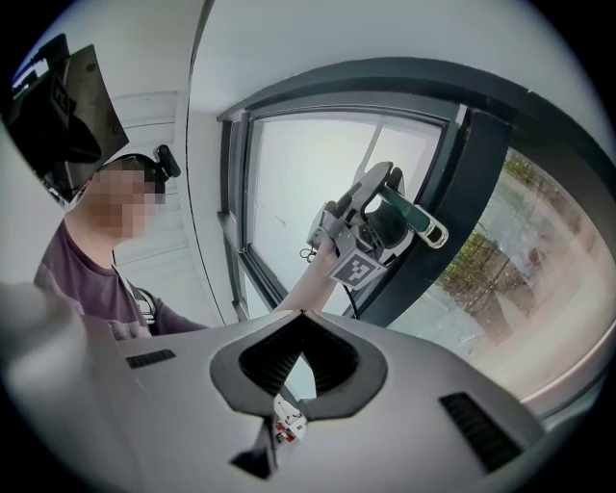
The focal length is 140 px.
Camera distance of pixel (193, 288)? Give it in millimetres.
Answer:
1782 mm
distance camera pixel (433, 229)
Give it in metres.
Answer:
0.131 m
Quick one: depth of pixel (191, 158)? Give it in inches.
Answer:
37.5 in
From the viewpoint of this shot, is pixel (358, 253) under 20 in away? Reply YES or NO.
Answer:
YES
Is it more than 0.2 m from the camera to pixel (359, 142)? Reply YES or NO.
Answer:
YES
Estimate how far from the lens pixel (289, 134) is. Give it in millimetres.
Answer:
497 mm
